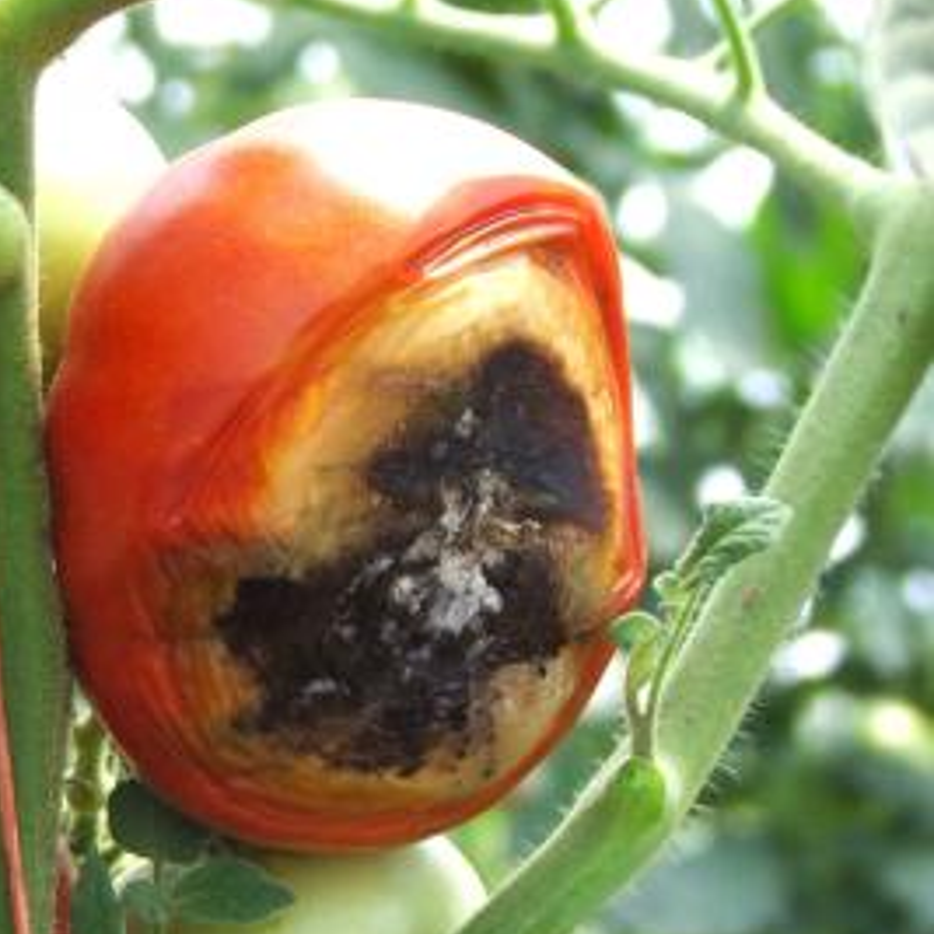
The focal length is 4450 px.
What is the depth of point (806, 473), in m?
0.470
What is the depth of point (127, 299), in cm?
44.3
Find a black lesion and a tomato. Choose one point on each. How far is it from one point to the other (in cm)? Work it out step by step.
Black lesion: pixel (428, 575), depth ≈ 44.1 cm
Tomato: pixel (344, 473), depth ≈ 43.8 cm
Gap in the image plane ≈ 1.3 cm
Depth gap = 44.1 - 43.8 = 0.3 cm
Total distance = √(gap in the image plane² + depth gap²) = √(1.3² + 0.3²) = 1.3 cm
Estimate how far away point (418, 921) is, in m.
0.479
